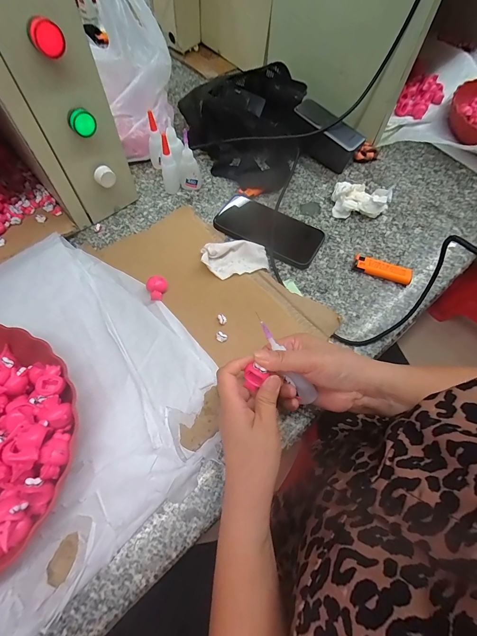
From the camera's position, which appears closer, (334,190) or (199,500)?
(199,500)

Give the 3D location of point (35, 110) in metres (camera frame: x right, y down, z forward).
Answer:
(-0.219, -0.224, 0.320)

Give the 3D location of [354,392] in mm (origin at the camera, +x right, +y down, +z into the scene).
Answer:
(112, 72, 286)

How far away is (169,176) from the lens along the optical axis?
0.483 m

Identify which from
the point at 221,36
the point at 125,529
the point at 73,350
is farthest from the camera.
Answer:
the point at 221,36

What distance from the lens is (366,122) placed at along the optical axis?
54.3 centimetres

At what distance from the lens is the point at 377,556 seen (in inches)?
7.45

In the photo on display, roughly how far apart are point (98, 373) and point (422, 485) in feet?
1.051

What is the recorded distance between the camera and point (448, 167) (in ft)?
1.859

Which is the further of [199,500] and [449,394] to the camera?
[199,500]

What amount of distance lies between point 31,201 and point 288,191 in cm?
41.1

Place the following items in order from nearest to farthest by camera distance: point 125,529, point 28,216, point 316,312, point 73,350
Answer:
1. point 125,529
2. point 73,350
3. point 316,312
4. point 28,216

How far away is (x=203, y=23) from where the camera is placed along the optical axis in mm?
710

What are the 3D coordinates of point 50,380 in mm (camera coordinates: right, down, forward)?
(-189, 63, 298)

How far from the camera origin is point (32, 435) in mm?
250

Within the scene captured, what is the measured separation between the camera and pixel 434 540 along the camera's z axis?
174 mm

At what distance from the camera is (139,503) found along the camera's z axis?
0.284 m

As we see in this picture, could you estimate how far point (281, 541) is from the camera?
1.215 feet

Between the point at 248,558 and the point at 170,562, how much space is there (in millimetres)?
88

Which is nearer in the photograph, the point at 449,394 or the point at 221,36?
the point at 449,394

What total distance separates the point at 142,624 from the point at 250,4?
1.076 meters

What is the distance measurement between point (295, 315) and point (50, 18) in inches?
15.50

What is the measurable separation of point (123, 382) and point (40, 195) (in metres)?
0.336
